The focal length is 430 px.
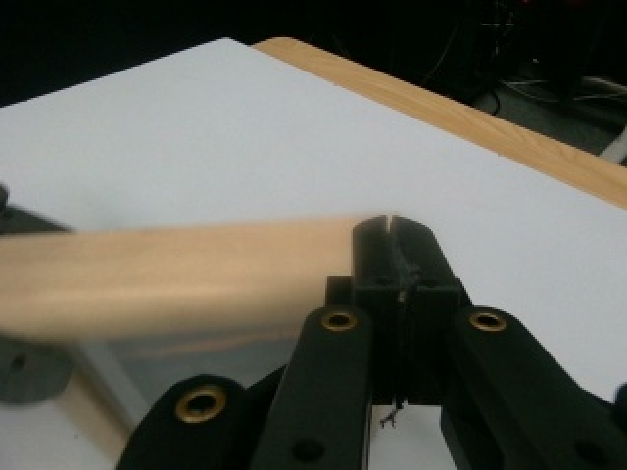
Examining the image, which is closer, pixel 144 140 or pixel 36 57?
pixel 144 140

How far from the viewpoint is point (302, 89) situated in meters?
0.458

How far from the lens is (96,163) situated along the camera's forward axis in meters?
0.367

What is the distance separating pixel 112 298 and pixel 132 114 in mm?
360

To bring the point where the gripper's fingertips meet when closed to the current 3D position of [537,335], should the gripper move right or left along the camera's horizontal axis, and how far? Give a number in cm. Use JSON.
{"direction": "right", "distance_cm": 11.1}

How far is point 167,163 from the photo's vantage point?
1.198 ft

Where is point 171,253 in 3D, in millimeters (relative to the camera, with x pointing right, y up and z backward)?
(-40, -5, -123)

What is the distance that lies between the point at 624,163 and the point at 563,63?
50.1cm

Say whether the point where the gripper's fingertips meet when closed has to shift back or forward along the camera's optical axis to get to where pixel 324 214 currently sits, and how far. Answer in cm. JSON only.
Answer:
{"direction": "forward", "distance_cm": 20.4}

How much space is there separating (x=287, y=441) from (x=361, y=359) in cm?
1.7

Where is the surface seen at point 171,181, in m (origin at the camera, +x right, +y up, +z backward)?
(-0.112, 0.043, -0.348)

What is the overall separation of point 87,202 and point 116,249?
239 mm

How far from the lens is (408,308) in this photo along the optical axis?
0.253ft

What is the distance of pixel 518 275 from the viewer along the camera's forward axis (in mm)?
267

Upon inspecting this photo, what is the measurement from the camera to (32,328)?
11.4 centimetres

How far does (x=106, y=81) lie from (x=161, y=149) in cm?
16.3

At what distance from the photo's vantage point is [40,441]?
0.680ft

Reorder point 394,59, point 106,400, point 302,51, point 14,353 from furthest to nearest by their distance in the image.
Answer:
1. point 394,59
2. point 302,51
3. point 106,400
4. point 14,353

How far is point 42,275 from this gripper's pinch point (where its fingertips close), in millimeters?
89

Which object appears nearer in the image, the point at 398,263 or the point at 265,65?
the point at 398,263

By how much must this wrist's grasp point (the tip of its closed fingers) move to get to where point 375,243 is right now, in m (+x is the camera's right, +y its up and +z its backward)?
(-0.004, 0.007, 0.019)

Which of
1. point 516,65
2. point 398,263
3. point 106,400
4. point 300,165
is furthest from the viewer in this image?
point 516,65

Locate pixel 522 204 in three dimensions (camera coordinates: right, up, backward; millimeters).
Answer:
(161, 23, -317)

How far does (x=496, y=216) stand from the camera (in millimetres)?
308

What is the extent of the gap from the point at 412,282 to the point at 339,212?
23.9 cm

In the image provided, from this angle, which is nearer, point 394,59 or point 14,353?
point 14,353

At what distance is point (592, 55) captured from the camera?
1675 millimetres
